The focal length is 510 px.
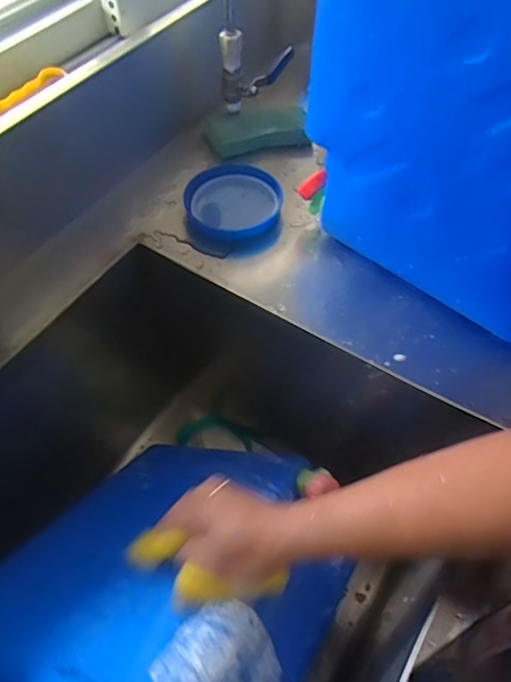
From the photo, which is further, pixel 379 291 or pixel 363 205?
pixel 379 291

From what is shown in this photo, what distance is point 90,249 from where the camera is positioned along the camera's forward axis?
2.487ft

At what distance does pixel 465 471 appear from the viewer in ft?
1.152

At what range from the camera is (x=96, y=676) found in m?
0.389

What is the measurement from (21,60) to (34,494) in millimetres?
659

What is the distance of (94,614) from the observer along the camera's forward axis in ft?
1.477

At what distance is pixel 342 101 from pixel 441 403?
300 millimetres

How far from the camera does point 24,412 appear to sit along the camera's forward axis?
0.883 m

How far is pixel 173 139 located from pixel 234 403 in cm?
43.7

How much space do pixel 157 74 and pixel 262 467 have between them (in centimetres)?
52.8

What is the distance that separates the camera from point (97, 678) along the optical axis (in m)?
0.388

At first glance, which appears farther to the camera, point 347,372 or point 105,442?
point 105,442

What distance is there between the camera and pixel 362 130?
459 mm

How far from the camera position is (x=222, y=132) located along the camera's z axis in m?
0.712

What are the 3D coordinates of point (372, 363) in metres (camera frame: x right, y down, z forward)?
(0.121, 0.023, 0.530)

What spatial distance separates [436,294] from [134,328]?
537mm

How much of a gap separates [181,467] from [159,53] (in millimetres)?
534

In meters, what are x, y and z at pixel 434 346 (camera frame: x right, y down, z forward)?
(0.190, 0.006, 0.543)

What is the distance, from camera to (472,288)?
0.503m

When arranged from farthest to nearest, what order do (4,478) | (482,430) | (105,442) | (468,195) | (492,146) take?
(105,442) > (4,478) > (482,430) > (468,195) > (492,146)

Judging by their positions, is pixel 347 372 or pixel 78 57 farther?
pixel 78 57

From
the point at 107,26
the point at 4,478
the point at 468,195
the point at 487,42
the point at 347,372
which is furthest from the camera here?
the point at 4,478

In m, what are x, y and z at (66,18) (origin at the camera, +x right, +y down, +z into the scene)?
(-0.236, -0.402, 0.641)
